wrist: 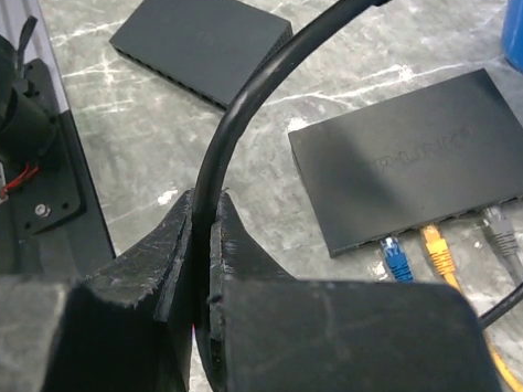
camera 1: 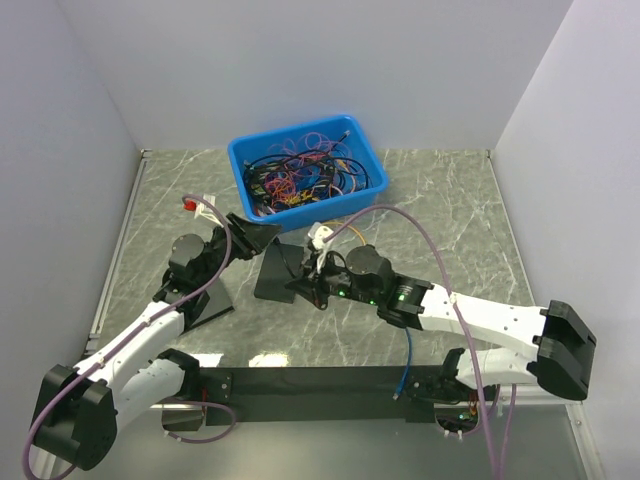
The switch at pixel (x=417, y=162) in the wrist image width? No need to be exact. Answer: 0.10 m
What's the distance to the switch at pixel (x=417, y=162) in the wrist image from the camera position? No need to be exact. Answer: 0.31 m
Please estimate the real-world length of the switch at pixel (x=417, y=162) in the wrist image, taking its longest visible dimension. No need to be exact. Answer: 0.16 m
